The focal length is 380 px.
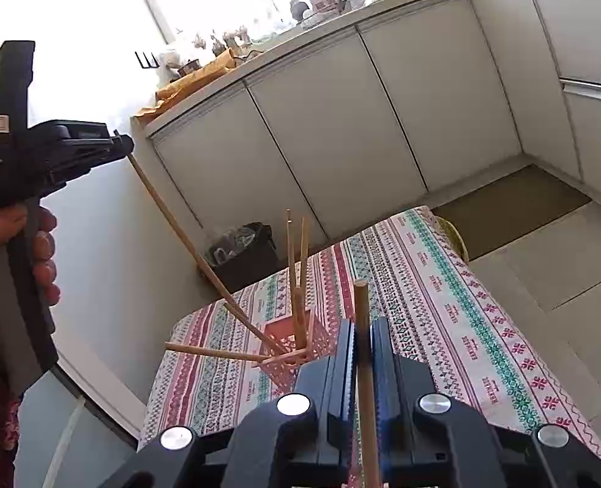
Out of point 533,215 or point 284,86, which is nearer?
point 533,215

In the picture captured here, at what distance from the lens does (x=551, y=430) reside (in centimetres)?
5.8

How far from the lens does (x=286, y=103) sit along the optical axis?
116.9 cm

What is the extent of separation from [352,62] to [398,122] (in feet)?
0.823

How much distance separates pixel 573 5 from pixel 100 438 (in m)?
1.196

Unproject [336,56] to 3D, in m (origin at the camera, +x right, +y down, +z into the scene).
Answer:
(0.096, -0.595, 1.092)

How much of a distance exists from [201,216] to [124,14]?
1.011m

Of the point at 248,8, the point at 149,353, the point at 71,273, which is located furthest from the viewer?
the point at 248,8

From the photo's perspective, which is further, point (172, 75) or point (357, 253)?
point (172, 75)

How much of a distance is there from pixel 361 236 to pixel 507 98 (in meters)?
0.854

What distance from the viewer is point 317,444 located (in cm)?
7.1

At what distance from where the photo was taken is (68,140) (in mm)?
201

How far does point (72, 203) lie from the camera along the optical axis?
2.585ft

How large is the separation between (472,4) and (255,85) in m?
0.772

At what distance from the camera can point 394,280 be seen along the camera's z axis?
1.894ft

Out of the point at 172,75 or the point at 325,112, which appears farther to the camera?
the point at 172,75

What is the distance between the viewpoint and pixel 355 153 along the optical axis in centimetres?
123.2

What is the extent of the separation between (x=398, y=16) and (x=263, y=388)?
1.117 m

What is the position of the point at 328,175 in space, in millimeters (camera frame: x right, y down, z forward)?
(94, -232, 1271)

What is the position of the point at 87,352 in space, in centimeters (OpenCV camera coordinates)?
(-36.7, 18.0, 54.7)

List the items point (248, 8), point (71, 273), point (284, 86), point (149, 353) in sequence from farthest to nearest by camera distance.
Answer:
point (248, 8) → point (284, 86) → point (149, 353) → point (71, 273)

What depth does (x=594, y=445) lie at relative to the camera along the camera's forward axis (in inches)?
8.24

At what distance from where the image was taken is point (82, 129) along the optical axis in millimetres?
212
